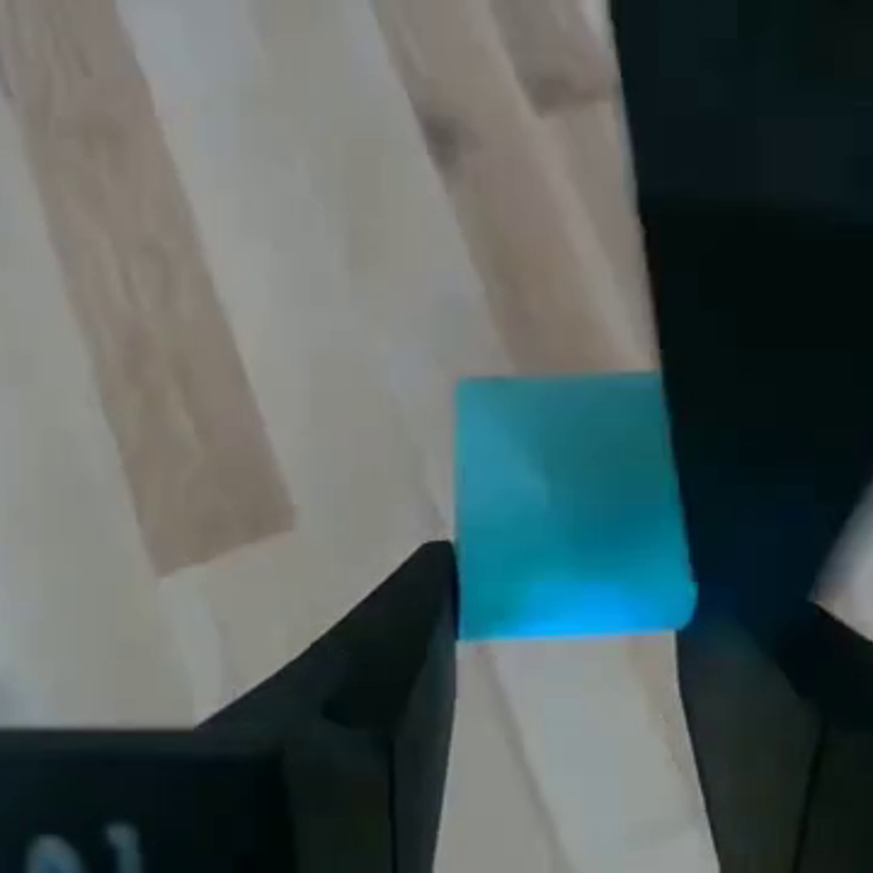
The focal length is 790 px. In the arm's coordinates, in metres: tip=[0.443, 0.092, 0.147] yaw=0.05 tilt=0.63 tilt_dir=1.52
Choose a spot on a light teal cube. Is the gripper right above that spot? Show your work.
Light teal cube: at (571, 505)
Spot straight below the gripper: (551, 574)
Offset right in the picture ≈ 0.000 m
Offset up in the picture ≈ 0.007 m
Picture right, in the arm's axes = (cos(yaw), sin(yaw)) = (cos(0.05), sin(0.05)) = (0.999, 0.050)
Picture up, in the arm's axes = (-sin(yaw), cos(yaw)) = (-0.050, 0.999)
Move = offset right · picture right + offset up · picture up = 0.000 · (0.999, 0.050) + 0.007 · (-0.050, 0.999) = (0.000, 0.007) m
Target = tip + move = (0.443, 0.092) + (0.000, 0.007) = (0.443, 0.099) m
Distance to move = √(0.000² + 0.007²) = 0.007 m
Lined up (within 0.02 m)? 0.007 < 0.02, so yes
